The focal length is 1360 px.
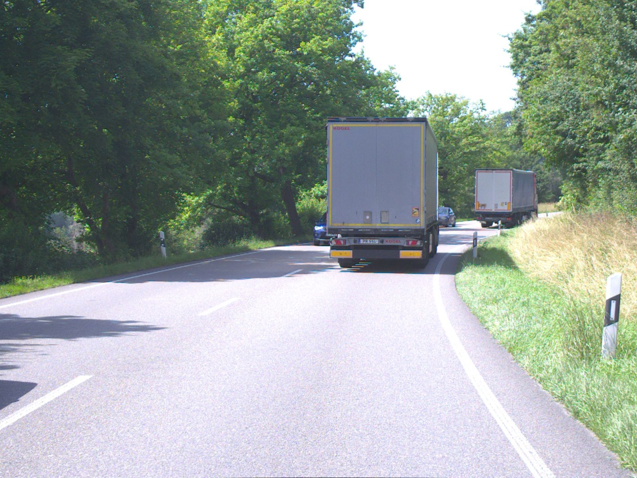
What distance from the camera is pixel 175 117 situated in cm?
4470

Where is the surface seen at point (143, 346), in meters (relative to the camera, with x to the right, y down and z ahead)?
(-2.04, 1.24, 15.88)

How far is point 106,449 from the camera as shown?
901 cm

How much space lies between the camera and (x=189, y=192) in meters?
51.9

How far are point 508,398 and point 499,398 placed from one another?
93 mm

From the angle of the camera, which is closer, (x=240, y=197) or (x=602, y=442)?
(x=602, y=442)

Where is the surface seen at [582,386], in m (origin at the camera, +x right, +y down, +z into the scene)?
(2.17, 1.20, 11.22)

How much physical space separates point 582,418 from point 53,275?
21.6 metres

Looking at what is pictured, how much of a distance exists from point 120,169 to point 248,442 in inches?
1370

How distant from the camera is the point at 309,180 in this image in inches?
2952

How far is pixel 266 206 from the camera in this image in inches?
2613

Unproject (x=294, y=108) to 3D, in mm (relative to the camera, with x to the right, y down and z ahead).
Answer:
(-1085, -5935, 62518)

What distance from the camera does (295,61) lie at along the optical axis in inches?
2388

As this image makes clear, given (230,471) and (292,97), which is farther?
(292,97)

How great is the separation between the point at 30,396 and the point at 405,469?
424 centimetres

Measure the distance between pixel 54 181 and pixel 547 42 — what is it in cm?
2461

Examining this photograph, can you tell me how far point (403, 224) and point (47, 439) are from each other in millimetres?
25365

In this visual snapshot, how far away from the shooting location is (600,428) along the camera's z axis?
9.72 metres

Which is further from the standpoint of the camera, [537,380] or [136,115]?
[136,115]

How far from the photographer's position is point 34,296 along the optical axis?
24895 mm

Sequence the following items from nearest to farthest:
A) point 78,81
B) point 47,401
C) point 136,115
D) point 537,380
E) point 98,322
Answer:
1. point 47,401
2. point 537,380
3. point 98,322
4. point 78,81
5. point 136,115

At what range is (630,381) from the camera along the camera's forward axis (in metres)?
11.1

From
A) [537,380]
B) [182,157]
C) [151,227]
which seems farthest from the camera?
[151,227]
